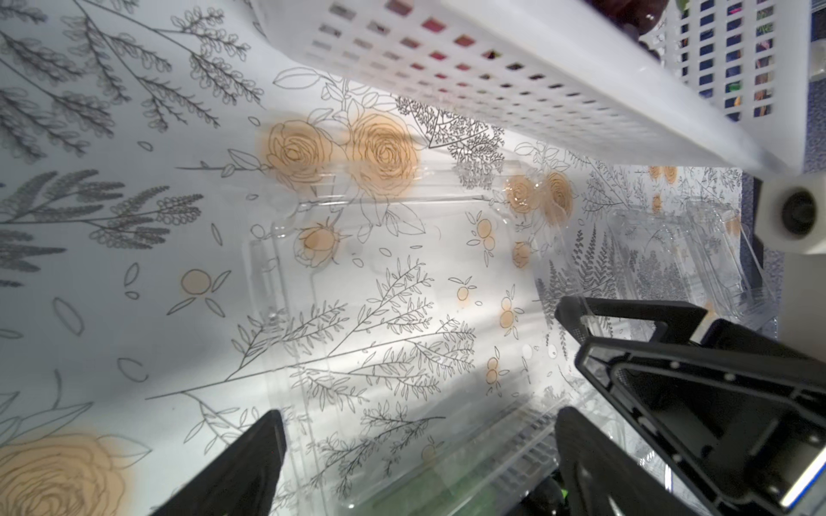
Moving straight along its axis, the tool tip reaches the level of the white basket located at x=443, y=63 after 2.2 in.
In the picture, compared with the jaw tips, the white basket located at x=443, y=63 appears higher.
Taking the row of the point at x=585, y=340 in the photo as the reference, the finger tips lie below it.
